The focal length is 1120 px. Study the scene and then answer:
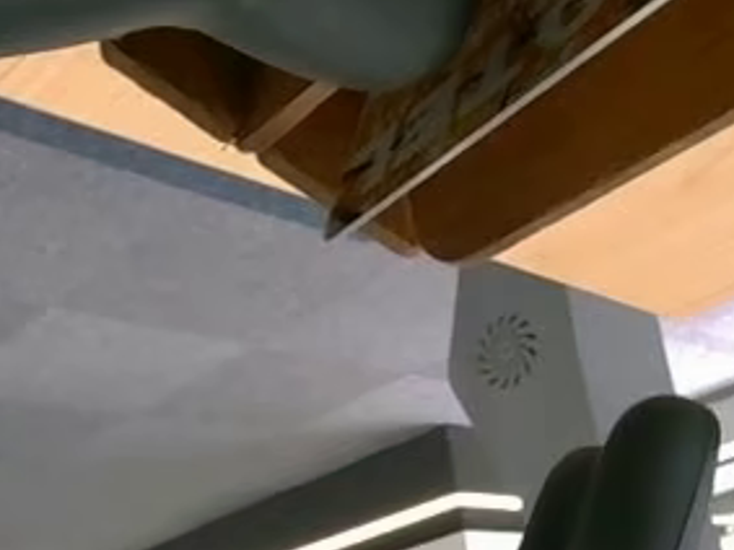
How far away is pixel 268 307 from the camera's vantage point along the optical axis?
8.589ft

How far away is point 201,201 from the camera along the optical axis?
212.7cm

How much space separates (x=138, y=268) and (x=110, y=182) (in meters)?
0.354

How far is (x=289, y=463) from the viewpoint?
3825 millimetres

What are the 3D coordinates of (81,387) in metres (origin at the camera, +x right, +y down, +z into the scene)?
(-0.722, 0.294, 2.909)

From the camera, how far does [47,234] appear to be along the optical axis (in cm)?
216.2

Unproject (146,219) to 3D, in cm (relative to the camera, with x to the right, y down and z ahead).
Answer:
(-40.6, -9.8, 215.5)

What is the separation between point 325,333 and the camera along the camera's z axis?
280.4 cm

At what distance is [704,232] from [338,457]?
3.338 m

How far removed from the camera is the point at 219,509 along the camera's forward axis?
13.807 feet

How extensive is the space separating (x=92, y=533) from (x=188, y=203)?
2525 mm

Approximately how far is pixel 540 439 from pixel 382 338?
5.001 ft

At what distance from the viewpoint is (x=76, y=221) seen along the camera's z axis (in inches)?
84.04

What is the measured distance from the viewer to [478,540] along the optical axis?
3.643 metres

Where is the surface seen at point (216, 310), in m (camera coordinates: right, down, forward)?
(-0.335, 0.085, 2.577)

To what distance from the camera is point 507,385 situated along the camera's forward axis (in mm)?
1428

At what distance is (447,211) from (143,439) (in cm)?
329.5

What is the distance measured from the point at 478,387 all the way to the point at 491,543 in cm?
234.6
